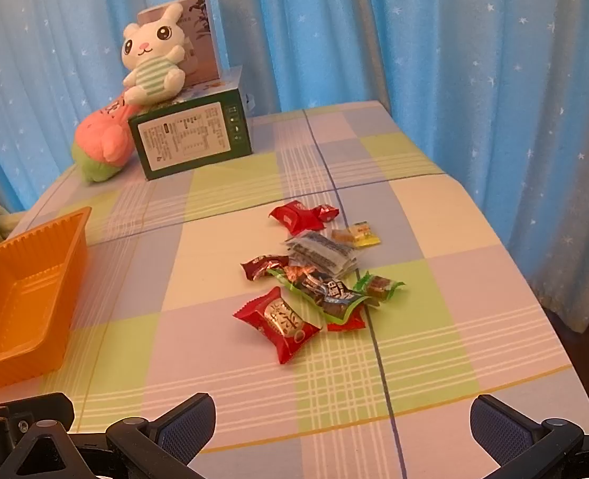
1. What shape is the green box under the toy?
It is a rectangular block with flat sides.
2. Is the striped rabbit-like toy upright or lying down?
Upright, sitting on the box.
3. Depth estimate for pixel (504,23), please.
708 millimeters.
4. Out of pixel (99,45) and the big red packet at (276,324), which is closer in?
The big red packet at (276,324).
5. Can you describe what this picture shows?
A robot gripper faces a table with a checked cloth, where a pile of small wrapped snacks sits near an orange bin, a green box and some soft toys, with blue curtains behind.
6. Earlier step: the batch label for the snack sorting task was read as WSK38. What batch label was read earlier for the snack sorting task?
The batch label was WSK38.
